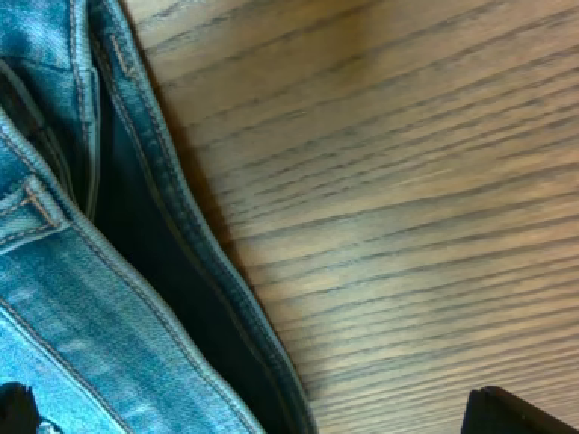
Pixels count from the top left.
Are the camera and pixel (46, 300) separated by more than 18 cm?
No.

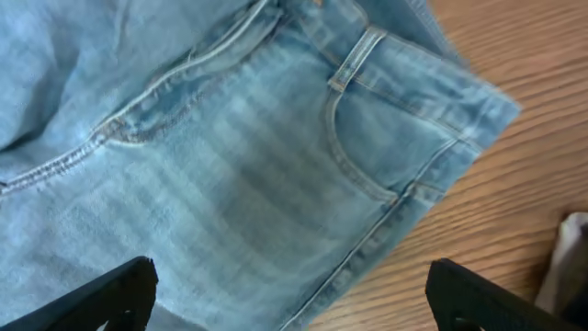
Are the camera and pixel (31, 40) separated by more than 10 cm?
Yes.

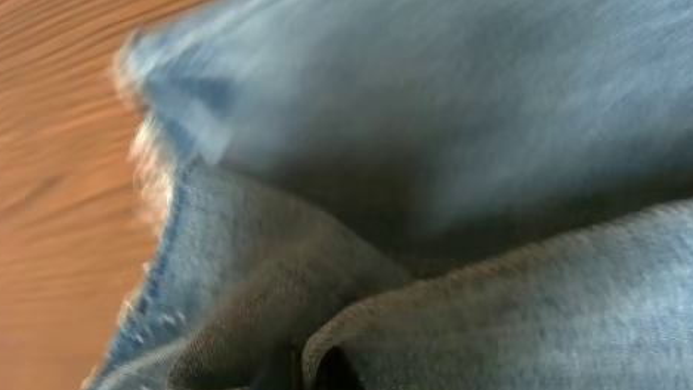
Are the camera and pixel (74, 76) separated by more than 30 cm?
No.

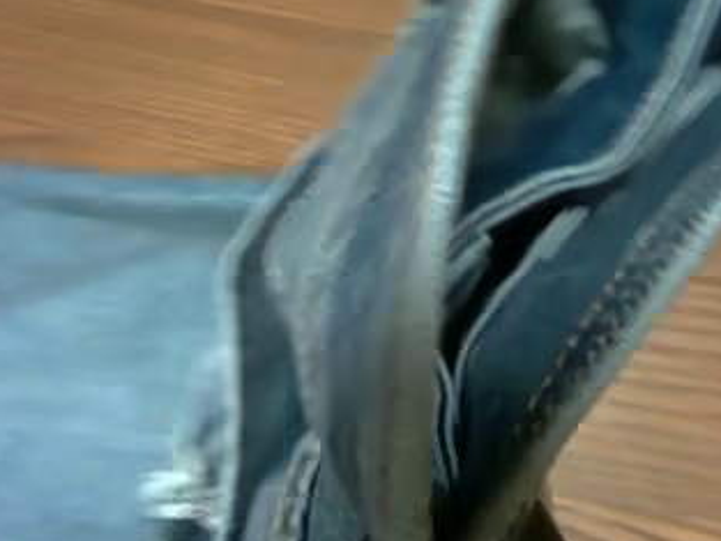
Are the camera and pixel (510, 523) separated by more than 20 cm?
No.

